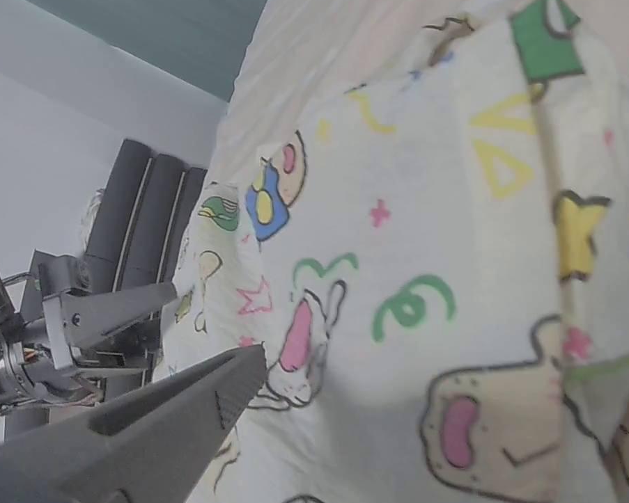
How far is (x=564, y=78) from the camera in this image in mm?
58

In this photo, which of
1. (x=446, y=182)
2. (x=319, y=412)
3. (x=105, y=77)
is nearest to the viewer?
(x=446, y=182)

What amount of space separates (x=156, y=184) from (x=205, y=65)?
0.686 m

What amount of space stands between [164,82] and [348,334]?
217.5 centimetres

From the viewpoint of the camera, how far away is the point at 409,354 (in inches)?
3.11

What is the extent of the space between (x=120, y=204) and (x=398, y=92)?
184.5 centimetres

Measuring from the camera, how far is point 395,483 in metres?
0.074

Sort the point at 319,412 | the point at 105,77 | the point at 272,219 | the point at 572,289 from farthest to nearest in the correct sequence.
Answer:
the point at 105,77
the point at 272,219
the point at 319,412
the point at 572,289

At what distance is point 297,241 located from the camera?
0.426 ft

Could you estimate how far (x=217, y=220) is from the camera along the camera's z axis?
23.5 cm

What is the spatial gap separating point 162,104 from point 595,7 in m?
2.126

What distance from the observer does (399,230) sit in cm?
9.1

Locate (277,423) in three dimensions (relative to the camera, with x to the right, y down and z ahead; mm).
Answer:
(-13, 52, 112)

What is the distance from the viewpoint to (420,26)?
0.537 feet

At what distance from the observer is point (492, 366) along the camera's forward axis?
62mm

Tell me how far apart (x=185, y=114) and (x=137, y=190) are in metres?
0.520

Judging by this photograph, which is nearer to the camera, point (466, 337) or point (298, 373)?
point (466, 337)

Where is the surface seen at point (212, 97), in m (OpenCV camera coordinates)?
(-0.638, -0.869, 2.055)

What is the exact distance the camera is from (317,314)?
0.373 ft

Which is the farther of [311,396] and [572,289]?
[311,396]

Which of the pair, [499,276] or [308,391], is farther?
[308,391]

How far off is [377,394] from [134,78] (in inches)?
84.85

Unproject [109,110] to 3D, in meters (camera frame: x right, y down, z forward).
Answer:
(-1.067, -0.639, 1.697)
